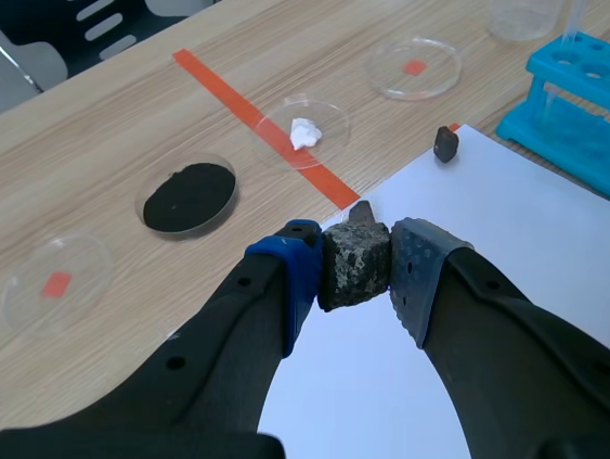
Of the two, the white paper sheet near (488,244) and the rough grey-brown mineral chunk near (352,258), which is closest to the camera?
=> The rough grey-brown mineral chunk sits closer.
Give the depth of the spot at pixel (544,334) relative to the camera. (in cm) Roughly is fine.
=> I'd say 8 cm.
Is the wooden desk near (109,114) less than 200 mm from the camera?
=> No.
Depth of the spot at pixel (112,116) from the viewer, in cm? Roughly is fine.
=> Close to 47 cm.
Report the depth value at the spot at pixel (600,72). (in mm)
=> I'd say 287 mm.
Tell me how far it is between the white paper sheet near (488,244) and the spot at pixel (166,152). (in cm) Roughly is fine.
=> Roughly 30 cm in a straight line.
